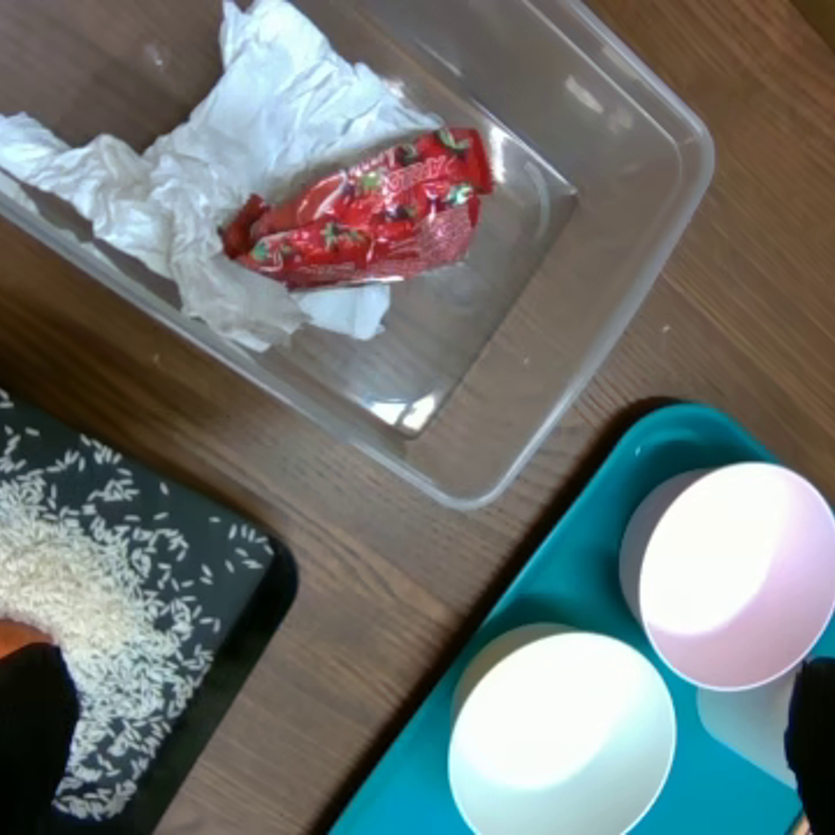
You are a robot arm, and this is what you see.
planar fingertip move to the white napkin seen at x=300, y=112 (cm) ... left: 5.9 / up: 4.8
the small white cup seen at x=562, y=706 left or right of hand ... right
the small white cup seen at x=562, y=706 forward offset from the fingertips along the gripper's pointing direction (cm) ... 22.7
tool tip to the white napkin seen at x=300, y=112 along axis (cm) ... 28.3
